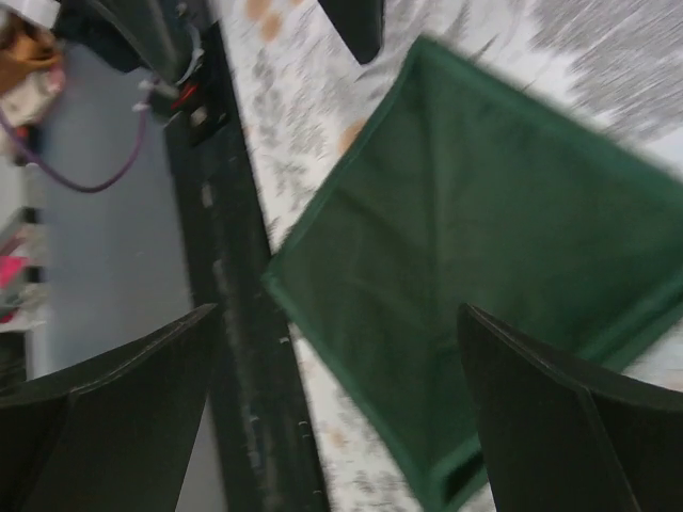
(1) Is pixel 224,58 nearer the camera than pixel 310,252 is? Return JSON.
Solution: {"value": false}
(2) depth from camera for pixel 271,466
Use cm. Return JSON.
Solution: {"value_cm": 36.6}
(3) Can you tell how far pixel 263,299 is from the camera (cm)? Return JSON.
Solution: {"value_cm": 38.6}
(4) Calculate the distance from pixel 224,58 to pixel 354,278. Use cm. Return JSON.
Solution: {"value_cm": 29.6}
(5) More than 14 centimeters between the camera and pixel 338,410? Return JSON.
Solution: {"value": true}
(6) Report the depth value at pixel 203,69. Use cm. Return JSON.
Solution: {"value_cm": 46.0}
(7) Say the depth of pixel 354,278. Use cm. Return JSON.
Solution: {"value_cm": 32.9}
